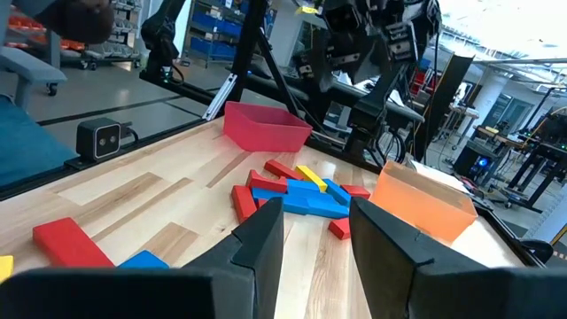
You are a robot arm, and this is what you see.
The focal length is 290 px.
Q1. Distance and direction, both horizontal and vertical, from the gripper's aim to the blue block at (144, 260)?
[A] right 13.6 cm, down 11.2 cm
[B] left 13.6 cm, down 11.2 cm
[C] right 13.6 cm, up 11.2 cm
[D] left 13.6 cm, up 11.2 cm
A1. [B] left 13.6 cm, down 11.2 cm

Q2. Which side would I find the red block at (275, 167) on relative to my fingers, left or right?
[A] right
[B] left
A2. [B] left

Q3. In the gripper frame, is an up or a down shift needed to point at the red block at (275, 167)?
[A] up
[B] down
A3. [B] down

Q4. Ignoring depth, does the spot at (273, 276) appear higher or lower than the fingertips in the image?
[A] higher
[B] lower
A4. [B] lower

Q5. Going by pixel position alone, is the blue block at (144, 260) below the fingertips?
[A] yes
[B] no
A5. [A] yes

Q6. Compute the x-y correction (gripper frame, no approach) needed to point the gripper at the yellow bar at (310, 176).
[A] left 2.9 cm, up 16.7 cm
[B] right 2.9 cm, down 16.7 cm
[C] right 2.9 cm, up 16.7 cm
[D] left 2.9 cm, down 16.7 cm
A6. [B] right 2.9 cm, down 16.7 cm

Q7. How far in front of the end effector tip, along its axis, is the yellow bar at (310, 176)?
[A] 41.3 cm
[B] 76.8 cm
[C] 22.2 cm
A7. [A] 41.3 cm

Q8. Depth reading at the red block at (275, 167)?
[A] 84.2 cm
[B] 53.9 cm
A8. [B] 53.9 cm

